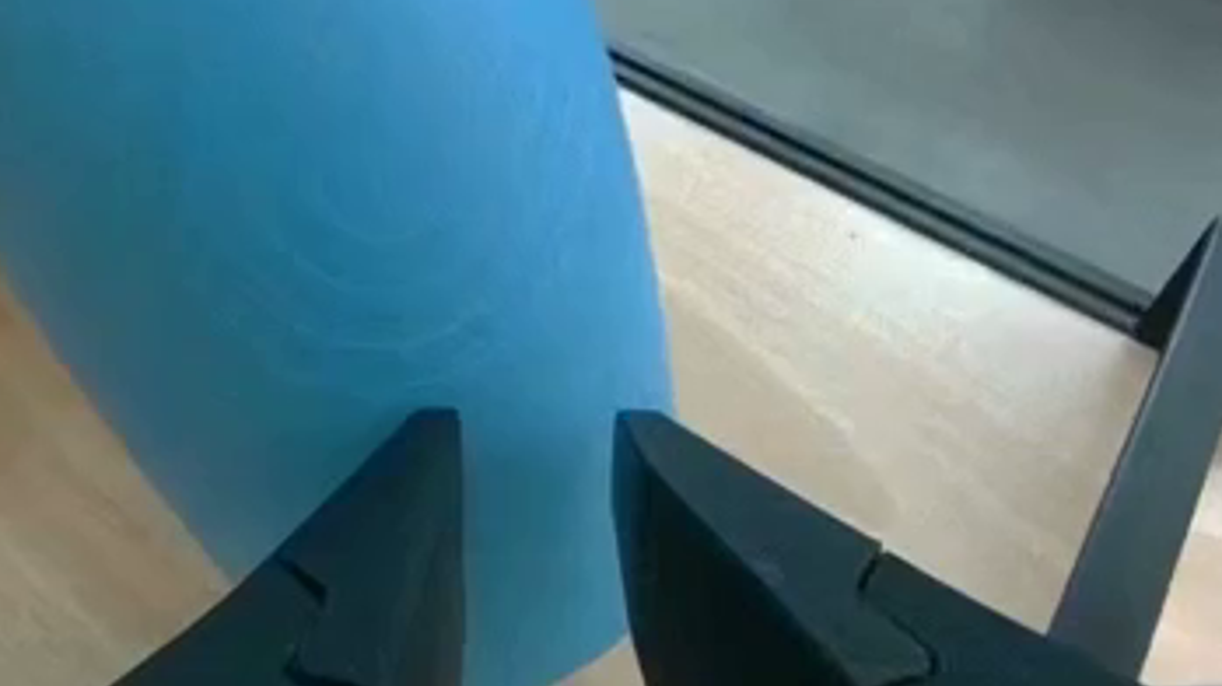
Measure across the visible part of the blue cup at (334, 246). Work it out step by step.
True size ≈ 6.1 cm
Opposite edges: (60, 356), (620, 132)
Apparent size = √((620 − 60)² + (356 − 132)²) = 603 px
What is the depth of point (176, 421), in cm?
11.3
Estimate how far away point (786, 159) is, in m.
0.461
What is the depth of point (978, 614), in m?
0.069
